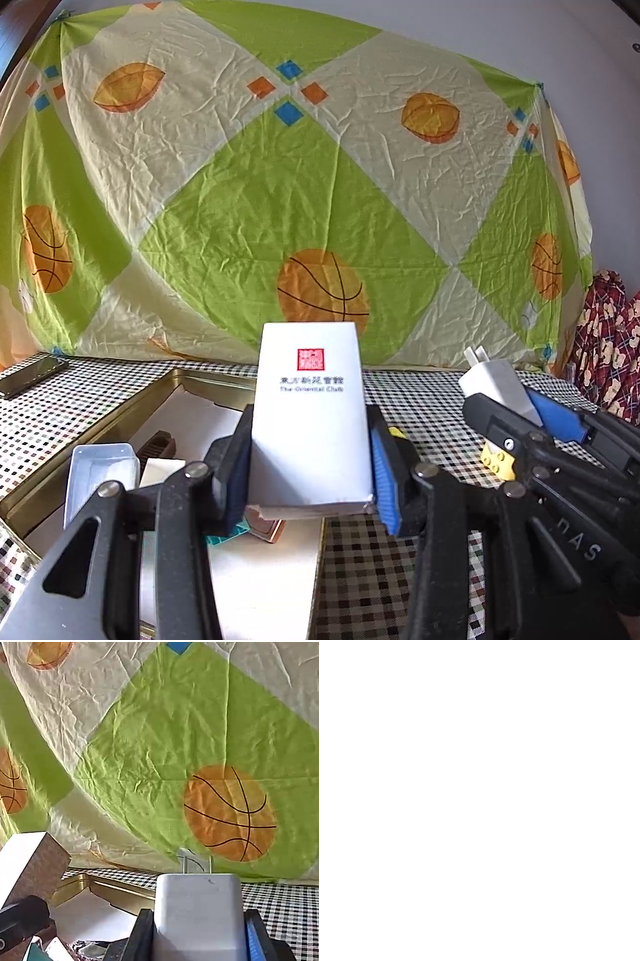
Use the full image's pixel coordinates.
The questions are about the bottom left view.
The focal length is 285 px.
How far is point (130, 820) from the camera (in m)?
0.51
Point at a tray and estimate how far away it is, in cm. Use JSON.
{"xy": [110, 888], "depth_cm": 38.8}
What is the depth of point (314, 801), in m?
0.42
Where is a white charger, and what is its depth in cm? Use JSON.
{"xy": [200, 932], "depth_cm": 10.3}
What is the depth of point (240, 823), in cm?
45.6
